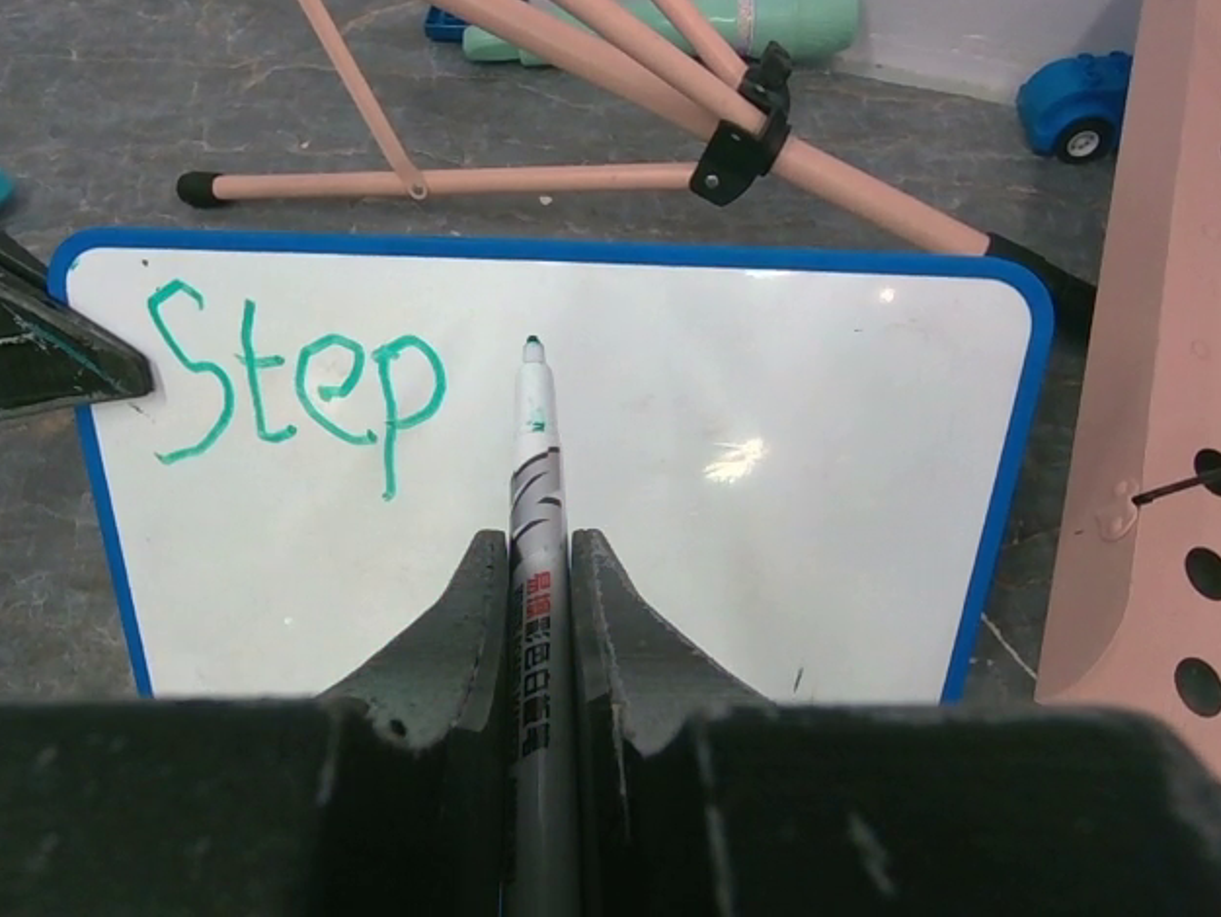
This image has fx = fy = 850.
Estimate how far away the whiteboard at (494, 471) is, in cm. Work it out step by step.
Real size ~ 29.5 cm
Edges: (88, 460), (1013, 487)
Apparent size = sqrt((1013 - 88)**2 + (487 - 460)**2) = 925 px
Depth = focal length * real size / apparent size = 850 * 29.5 / 925 = 27.1 cm
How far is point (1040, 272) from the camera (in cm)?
37.7
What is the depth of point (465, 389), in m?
0.266
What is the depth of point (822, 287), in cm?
23.9
